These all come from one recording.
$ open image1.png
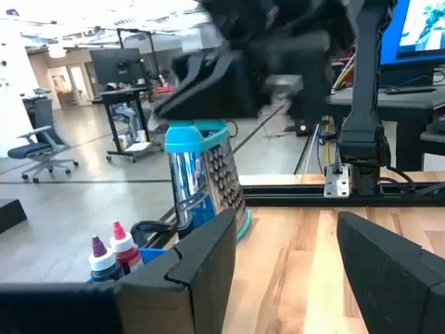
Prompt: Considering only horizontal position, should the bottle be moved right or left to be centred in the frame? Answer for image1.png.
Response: right

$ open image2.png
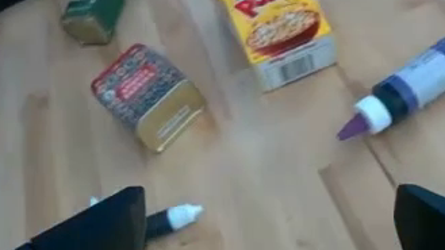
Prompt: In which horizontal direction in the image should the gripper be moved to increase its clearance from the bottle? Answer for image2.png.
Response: left

